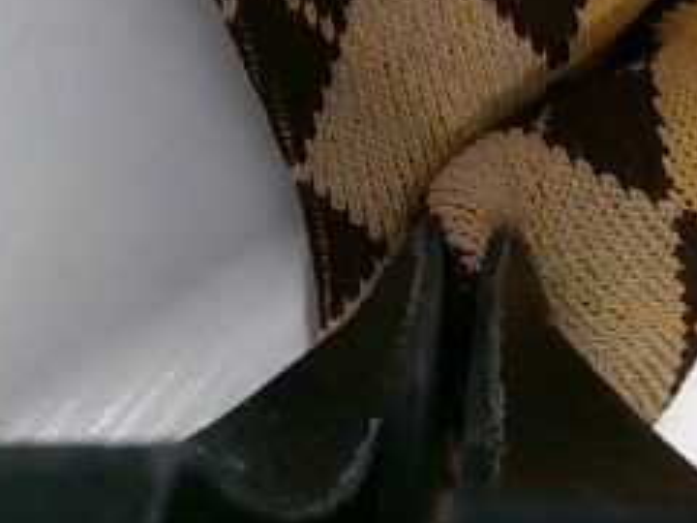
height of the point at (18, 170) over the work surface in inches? 0.0 in.
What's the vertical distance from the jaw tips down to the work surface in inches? 0.8 in.
